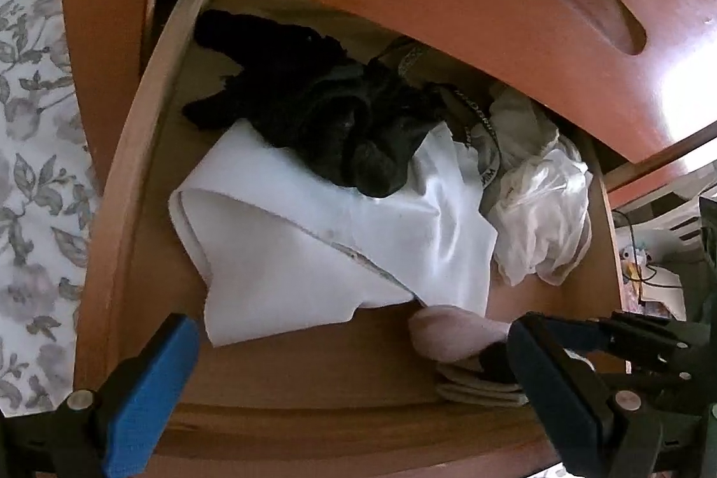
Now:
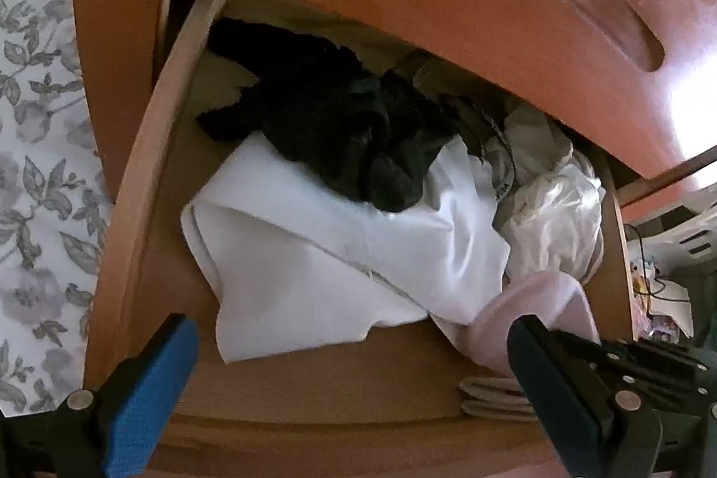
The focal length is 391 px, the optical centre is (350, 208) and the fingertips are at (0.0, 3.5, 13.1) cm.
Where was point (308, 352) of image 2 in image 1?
[295, 335]
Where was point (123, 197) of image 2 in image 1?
[110, 184]
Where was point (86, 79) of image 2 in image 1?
[75, 74]
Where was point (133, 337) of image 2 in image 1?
[124, 326]
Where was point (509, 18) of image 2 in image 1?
[490, 4]
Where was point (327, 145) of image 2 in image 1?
[311, 130]
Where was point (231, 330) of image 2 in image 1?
[220, 315]
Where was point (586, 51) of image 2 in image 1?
[567, 35]
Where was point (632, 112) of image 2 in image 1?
[616, 96]
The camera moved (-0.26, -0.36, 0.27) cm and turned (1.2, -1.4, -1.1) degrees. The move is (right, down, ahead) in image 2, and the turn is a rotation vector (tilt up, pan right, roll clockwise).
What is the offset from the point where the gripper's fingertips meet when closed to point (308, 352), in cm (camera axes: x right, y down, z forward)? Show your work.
In image 1: (295, 335)
Lens distortion: small
With the camera's turn undone = (295, 335) rotated by (-1.2, 1.4, 1.1) degrees = (302, 343)
Disparity in y = 343 - 352 = -9 px, too small to triangulate
Depth: about 19.6 cm
Right of the camera: about -2.2 cm
Down from the camera: about 7.6 cm
Offset = (right, down, depth) - fingertips = (-2.2, 7.6, 19.6) - (0.0, 3.5, 13.1) = (-2.2, 4.1, 6.5) cm
Is that point where the fingertips would close? no
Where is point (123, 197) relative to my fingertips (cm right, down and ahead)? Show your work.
In image 1: (110, 184)
Lens distortion: too large to triangulate
Depth: about 12.6 cm
Right of the camera: about -8.3 cm
Down from the camera: about -0.4 cm
Offset = (right, down, depth) - fingertips = (-8.3, -0.4, 12.6) - (0.0, 3.5, 13.1) = (-8.3, -3.9, -0.5) cm
Is that point where the fingertips would close? no
